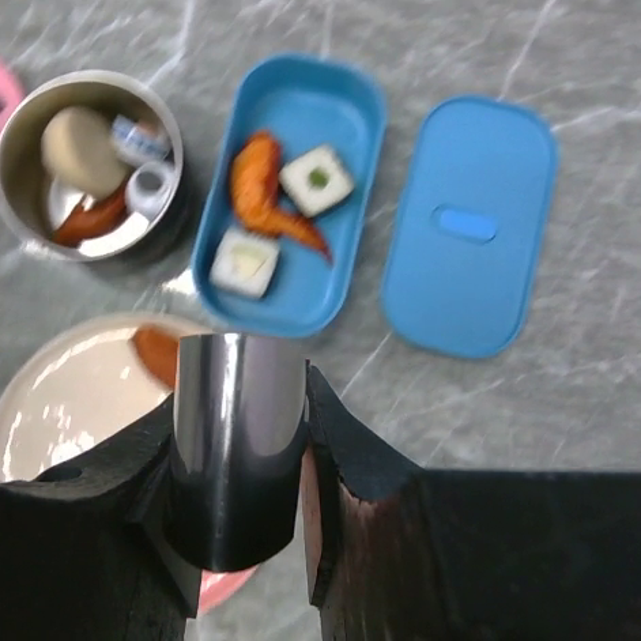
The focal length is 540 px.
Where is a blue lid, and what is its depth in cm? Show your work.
Pixel: (467, 225)
Edge pixels: (442, 351), (496, 101)
Apparent span = √((496 − 442)² + (351 − 101)²) = 256 px
Physical span ≈ 18.7 cm
Distance from the camera = focal length × physical span ÷ apparent span = 540 × 18.7 ÷ 256 = 39.4 cm
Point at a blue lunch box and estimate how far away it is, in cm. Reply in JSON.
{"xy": [349, 112], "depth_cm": 39.1}
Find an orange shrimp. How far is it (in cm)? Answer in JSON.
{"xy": [266, 192], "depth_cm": 36.8}
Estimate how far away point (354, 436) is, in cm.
9.5
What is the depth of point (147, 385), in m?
0.372
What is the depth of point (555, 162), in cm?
38.1
